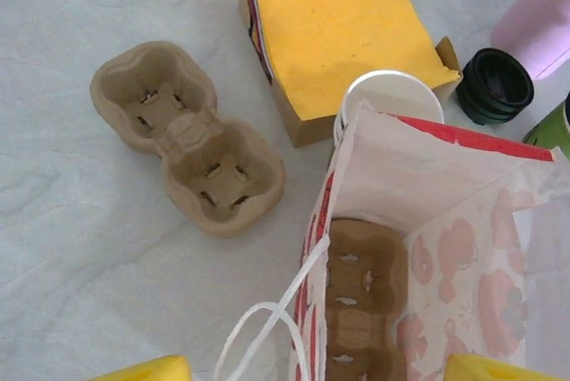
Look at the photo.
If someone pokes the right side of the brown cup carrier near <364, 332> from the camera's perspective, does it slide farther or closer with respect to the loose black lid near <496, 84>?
Farther.
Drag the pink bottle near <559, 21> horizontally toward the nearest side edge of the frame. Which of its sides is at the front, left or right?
Right.
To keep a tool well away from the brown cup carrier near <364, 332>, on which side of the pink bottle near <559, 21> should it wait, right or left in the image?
Right.
